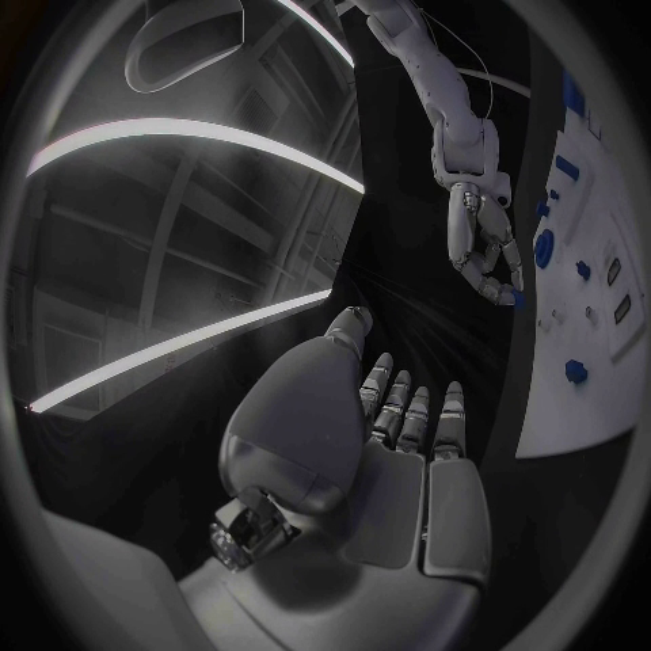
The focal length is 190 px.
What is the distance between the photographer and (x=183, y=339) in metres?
1.173

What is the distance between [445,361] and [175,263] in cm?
248.6

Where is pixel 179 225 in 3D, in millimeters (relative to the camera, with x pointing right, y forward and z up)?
(-1553, 1461, 841)

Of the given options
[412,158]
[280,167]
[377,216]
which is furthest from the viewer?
[280,167]

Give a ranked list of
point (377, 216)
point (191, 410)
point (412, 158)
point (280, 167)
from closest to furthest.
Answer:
point (191, 410)
point (412, 158)
point (377, 216)
point (280, 167)

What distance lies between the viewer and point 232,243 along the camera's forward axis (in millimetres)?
2036

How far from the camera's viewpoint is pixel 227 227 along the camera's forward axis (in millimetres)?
1879

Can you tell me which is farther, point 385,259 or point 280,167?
point 280,167

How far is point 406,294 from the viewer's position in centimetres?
116.3

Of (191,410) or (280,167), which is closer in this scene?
(191,410)

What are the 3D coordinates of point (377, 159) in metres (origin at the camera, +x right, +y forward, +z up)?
(0.395, 1.257, 1.091)

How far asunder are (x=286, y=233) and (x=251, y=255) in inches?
25.28

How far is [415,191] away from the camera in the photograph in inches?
45.48

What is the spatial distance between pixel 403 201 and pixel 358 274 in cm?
60.9

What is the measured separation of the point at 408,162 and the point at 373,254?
646 millimetres

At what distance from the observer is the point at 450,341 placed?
85.8 cm

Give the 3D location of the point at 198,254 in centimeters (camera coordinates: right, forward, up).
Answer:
(-148.7, 176.3, 66.2)

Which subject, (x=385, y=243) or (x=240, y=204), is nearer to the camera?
(x=385, y=243)

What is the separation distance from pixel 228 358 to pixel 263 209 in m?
2.031

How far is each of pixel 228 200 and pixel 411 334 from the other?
7.425ft

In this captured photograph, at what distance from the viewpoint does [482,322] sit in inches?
31.71

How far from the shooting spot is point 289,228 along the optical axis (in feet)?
8.756

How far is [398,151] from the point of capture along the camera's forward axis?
3.568 ft
